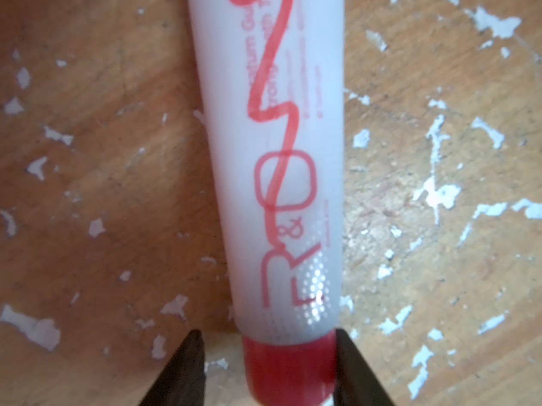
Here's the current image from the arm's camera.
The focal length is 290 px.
1. Which is closer to the end-of-arm tool, the white toothpaste tube at (278, 131) or the red cap at (289, 372)?
red cap
